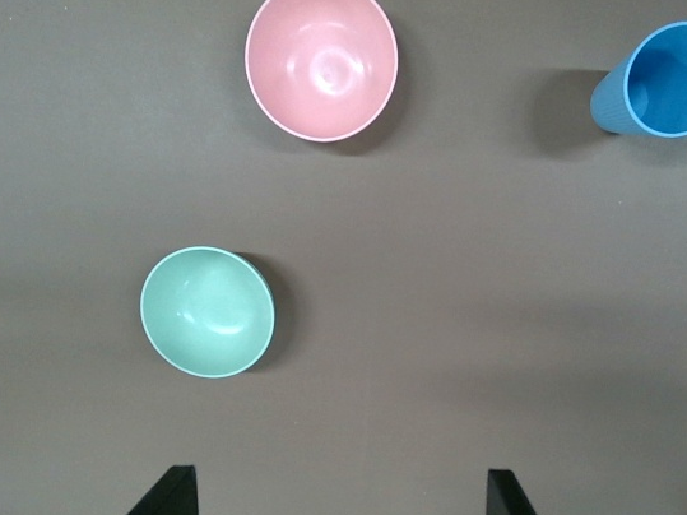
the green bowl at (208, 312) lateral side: Left.
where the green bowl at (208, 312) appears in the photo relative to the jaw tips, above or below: Above.
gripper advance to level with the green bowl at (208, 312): 15.0in.
